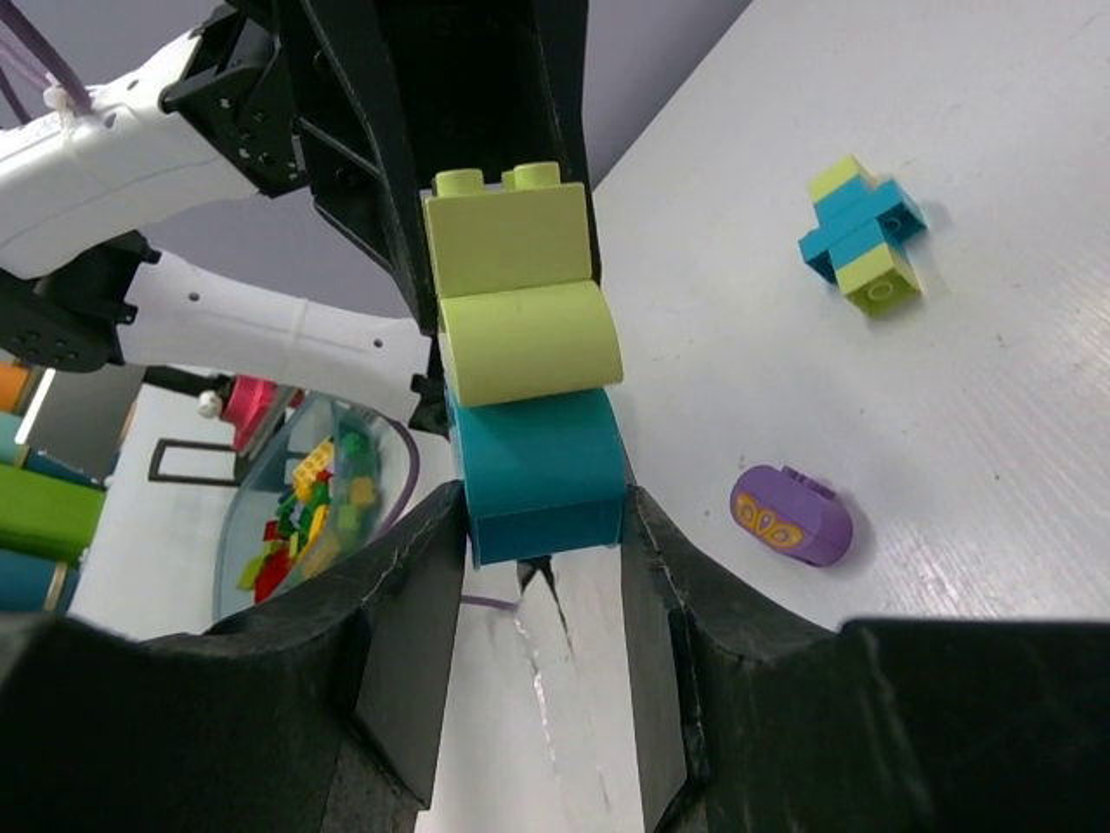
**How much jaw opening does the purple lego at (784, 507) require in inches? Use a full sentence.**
The purple lego at (784, 507) is roughly 1.7 inches across.

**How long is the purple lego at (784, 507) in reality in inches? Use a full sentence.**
The span of the purple lego at (784, 507) along its longest direction is 2.7 inches.

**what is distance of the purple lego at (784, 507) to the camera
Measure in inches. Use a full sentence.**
The purple lego at (784, 507) lies at roughly 14.5 inches from the camera.

